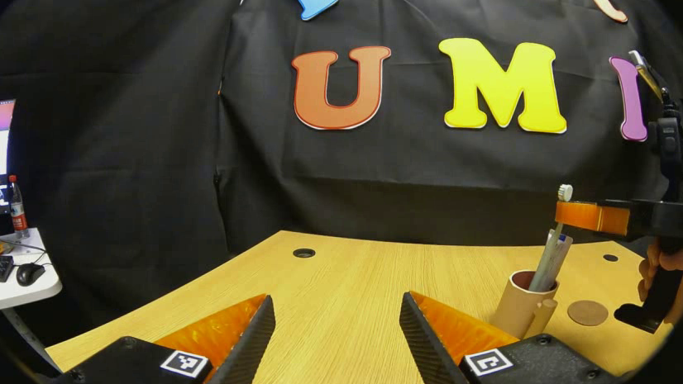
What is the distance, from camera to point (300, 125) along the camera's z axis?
73.4cm

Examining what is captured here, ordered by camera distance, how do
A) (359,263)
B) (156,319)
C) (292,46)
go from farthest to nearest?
(292,46), (359,263), (156,319)

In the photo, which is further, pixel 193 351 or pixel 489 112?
pixel 489 112

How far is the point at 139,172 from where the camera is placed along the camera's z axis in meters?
0.53

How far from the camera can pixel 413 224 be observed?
0.67 m

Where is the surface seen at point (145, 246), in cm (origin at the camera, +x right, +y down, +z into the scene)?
(-51.8, 16.4, 54.7)

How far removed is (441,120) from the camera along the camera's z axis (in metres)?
0.61

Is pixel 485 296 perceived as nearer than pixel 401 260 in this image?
Yes

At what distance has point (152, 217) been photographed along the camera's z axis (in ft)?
1.86

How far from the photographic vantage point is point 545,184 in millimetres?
531

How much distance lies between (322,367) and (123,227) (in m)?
0.60

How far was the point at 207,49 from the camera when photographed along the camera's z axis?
24.87 inches

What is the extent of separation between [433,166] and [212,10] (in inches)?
35.60

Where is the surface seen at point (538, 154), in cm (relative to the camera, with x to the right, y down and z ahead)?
(50.1, -10.9, 53.0)

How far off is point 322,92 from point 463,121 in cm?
39.4

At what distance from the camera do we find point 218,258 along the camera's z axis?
758 millimetres

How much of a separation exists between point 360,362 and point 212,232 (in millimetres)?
657

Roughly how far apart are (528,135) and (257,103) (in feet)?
2.48

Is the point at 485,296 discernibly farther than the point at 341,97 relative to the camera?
No

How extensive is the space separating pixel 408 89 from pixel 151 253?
849mm

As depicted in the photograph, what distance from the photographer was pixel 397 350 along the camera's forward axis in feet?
0.85

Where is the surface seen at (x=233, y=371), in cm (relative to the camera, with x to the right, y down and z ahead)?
(-4.0, 7.6, 7.1)

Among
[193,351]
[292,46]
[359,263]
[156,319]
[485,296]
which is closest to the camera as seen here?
[193,351]
